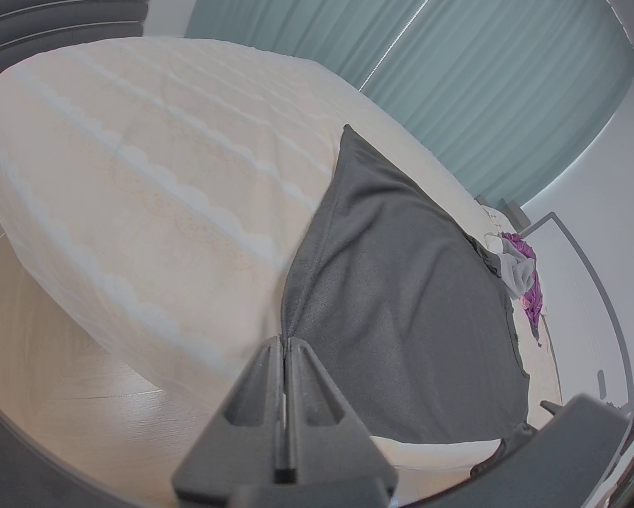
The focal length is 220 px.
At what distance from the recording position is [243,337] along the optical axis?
114mm

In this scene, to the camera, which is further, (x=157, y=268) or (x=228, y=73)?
(x=228, y=73)

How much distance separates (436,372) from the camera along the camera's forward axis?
0.578ft

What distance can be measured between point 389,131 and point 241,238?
76.2cm

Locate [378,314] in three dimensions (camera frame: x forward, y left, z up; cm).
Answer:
(16.5, -4.8, -4.7)

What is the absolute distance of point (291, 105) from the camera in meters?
0.32

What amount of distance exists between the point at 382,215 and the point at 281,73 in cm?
45.8

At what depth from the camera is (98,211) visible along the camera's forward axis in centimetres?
8.7

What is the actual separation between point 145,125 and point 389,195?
0.31m

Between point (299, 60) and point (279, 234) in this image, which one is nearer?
point (279, 234)

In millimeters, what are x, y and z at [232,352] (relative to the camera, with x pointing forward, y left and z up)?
(109, 46, -56)

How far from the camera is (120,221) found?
0.308ft

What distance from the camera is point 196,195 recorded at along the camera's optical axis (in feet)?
0.42

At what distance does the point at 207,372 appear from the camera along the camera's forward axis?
105mm

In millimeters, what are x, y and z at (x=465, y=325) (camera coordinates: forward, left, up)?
(252, -196, -95)

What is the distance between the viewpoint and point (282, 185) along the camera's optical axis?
18.8cm

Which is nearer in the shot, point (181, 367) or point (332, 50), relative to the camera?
point (181, 367)

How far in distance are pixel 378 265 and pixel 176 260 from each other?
0.537 ft

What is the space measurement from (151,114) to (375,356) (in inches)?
10.82

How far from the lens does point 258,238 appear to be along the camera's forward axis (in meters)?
0.15

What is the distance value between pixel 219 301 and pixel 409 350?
15.3 centimetres

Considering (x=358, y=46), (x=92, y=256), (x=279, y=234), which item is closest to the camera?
(x=92, y=256)

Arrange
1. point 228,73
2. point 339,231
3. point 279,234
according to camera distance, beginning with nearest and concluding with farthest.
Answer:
point 279,234 → point 339,231 → point 228,73
